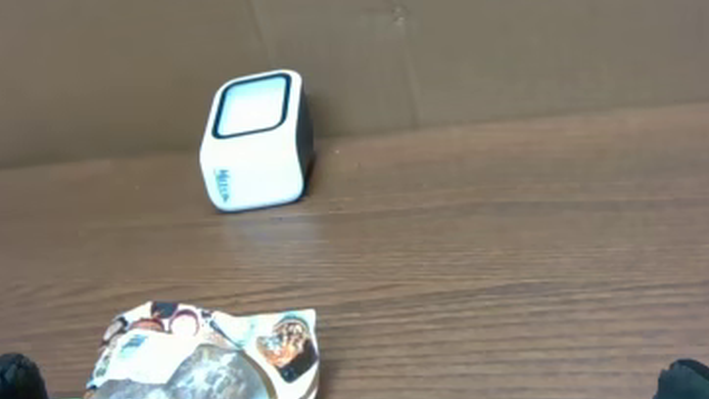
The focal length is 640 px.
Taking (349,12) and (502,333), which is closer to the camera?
(502,333)

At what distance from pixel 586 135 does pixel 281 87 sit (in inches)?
11.01

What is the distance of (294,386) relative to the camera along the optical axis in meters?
0.346

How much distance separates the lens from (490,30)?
0.578 m

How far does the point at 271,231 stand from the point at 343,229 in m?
0.065

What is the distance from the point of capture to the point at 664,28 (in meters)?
0.533

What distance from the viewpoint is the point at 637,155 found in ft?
1.645

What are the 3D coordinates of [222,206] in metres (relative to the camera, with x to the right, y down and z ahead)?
(-0.118, 0.005, 0.572)

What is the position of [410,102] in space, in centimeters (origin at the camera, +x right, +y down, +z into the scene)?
(5.7, -9.9, 64.1)

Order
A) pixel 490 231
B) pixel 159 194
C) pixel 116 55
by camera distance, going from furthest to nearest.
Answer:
pixel 116 55
pixel 159 194
pixel 490 231

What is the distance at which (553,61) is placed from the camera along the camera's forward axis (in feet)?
1.890

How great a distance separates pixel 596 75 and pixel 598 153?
0.096 meters

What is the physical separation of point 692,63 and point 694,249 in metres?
0.230

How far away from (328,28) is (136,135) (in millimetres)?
301

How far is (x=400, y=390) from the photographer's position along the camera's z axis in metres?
0.347

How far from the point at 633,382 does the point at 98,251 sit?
448 mm

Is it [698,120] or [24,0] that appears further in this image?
[24,0]

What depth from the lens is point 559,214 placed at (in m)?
0.456

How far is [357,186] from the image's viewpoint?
566mm

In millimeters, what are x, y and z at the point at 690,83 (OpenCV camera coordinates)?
(295, -103, 550)

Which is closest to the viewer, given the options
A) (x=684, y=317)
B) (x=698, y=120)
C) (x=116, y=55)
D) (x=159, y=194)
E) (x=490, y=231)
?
(x=684, y=317)

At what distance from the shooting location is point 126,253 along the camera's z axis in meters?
0.556

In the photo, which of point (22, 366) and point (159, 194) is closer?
point (22, 366)
